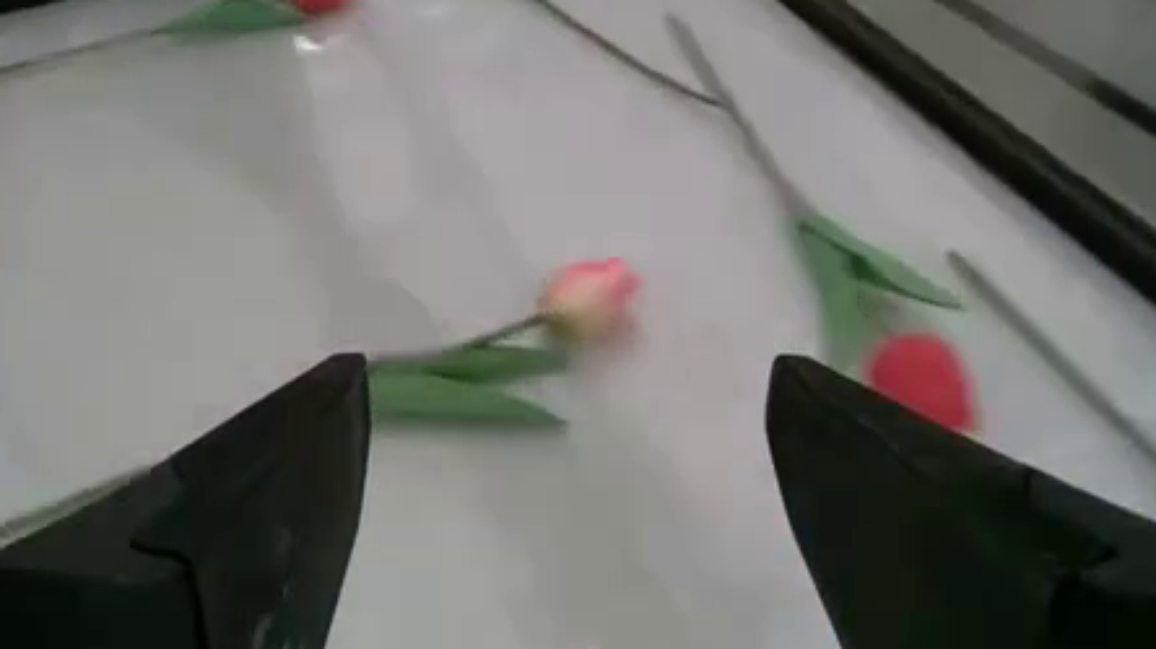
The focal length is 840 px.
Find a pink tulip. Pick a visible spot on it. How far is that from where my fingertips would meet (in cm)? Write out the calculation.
Where the fingertips would meet: pixel (574, 395), depth ≈ 10.9 cm
Pink tulip: pixel (590, 289), depth ≈ 36.6 cm
Forward = object depth - fingertip depth = 36.6 - 10.9 = 25.7 cm
Right of the fingertips ≈ 3.2 cm
Down from the fingertips ≈ -0.3 cm
Straight-line distance = √(forward² + right² + down²) = √(25.7² + 3.2² + (-0.3)²) = 25.9 cm
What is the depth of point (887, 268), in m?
0.38
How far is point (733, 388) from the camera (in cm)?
35.8
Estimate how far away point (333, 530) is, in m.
0.09
